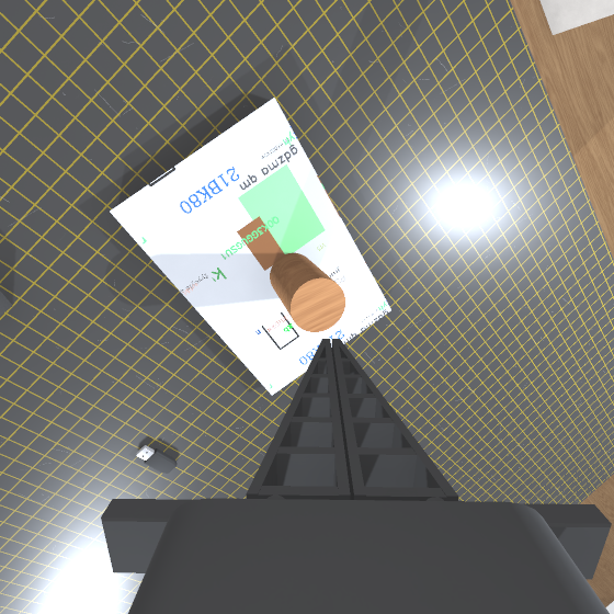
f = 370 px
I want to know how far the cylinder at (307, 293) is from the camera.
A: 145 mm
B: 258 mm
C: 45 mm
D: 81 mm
B

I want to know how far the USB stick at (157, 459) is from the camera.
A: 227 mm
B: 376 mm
B

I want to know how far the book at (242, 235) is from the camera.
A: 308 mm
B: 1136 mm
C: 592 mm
A

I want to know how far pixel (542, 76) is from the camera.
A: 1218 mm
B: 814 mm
A

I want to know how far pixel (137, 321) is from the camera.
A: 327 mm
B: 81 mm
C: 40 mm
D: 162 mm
A

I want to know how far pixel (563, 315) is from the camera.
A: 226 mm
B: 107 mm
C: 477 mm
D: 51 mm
C

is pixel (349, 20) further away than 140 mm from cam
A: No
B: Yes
B

